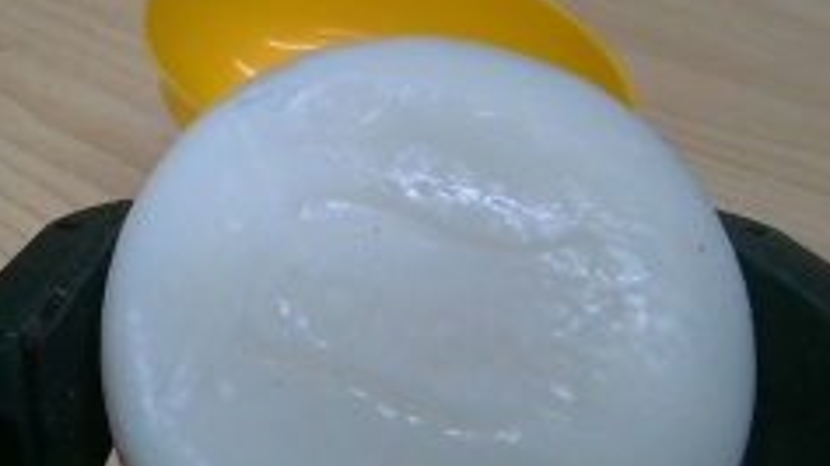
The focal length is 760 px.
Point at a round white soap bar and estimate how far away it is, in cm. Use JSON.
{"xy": [429, 320], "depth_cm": 6.9}
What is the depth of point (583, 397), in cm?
6.7
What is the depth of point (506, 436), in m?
0.066
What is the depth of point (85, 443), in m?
0.076
